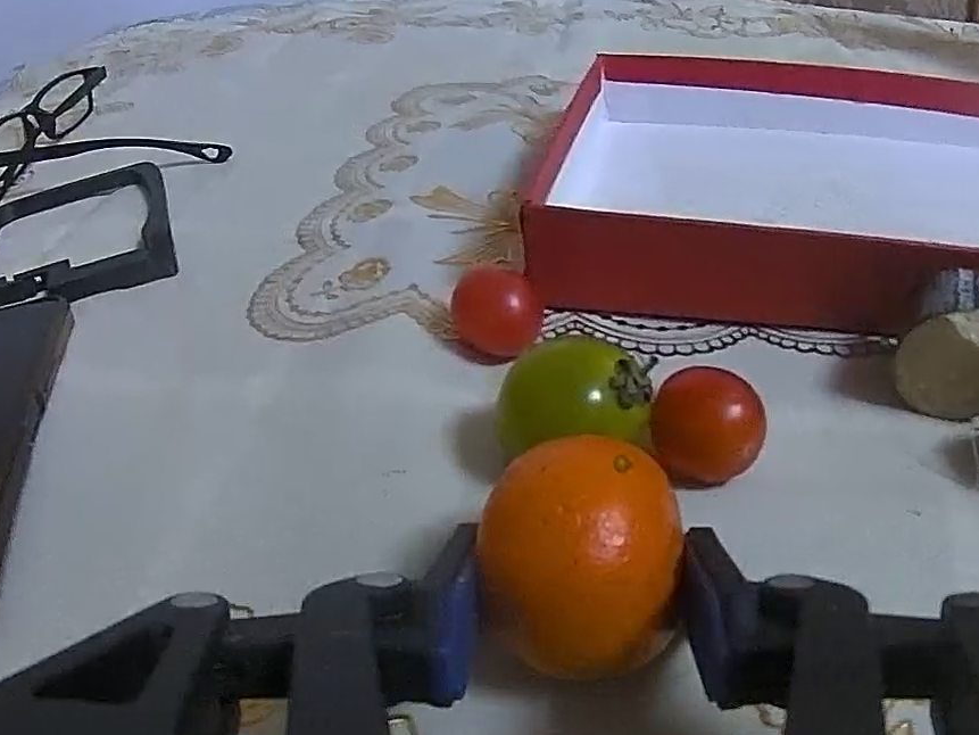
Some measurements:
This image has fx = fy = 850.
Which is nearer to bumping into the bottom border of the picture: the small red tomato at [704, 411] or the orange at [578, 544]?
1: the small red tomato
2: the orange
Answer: 2: the orange
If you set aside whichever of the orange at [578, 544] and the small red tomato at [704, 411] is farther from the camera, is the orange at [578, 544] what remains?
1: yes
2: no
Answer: 1: yes
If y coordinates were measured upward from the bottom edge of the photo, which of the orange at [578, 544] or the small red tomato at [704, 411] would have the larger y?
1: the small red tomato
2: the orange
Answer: 1: the small red tomato
